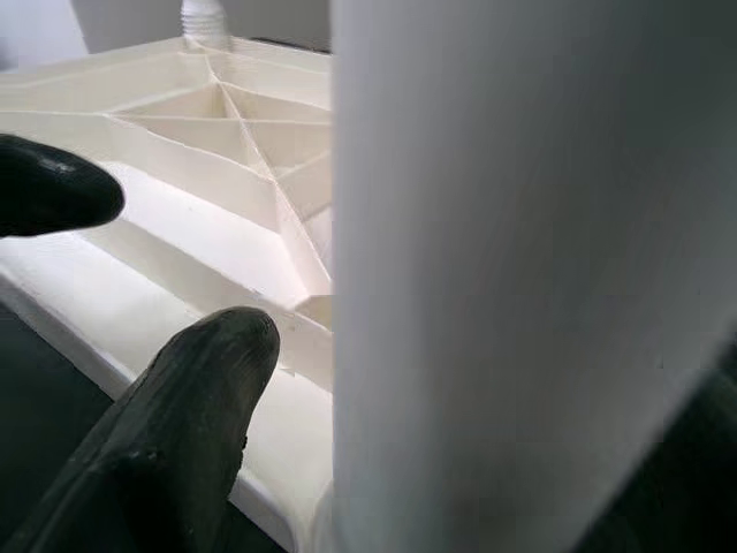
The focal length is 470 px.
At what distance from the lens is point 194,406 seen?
6.2 centimetres

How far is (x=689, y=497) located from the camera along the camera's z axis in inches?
2.32

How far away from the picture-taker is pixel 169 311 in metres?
0.175

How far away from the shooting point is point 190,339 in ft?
0.255

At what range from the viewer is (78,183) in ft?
0.415

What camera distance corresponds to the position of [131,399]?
0.068m

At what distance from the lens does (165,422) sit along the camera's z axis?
58 mm

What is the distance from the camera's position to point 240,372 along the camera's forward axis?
75 millimetres
